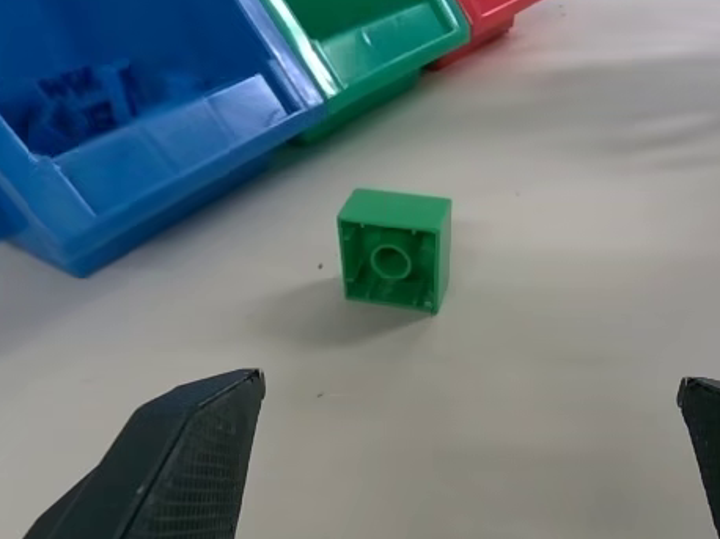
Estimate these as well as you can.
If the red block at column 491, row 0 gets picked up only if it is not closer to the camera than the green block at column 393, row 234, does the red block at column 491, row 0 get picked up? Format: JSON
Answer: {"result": "yes"}
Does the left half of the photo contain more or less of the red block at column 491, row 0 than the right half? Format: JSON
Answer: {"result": "less"}
